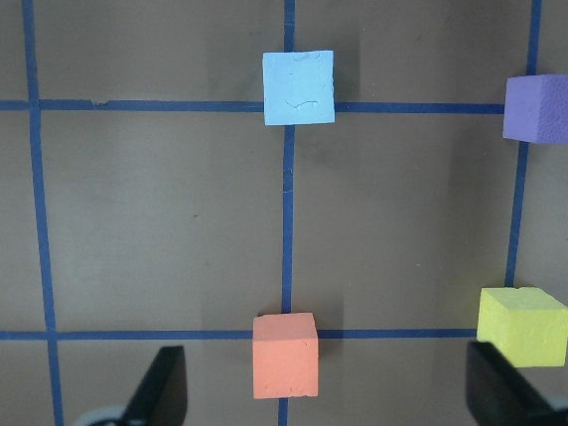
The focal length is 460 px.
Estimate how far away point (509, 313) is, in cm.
43.3
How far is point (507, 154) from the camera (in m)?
0.466
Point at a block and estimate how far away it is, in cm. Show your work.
Location: (285, 337)
Opposite edges: (284, 314), (286, 396)
Span in pixels = √((286 − 284)² + (396 − 314)²) = 82 px
Actual span ≈ 7.7 cm
Depth = focal length × actual span / span in pixels = 460 × 7.7 / 82 = 43.2 cm
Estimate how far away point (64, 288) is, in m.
0.473
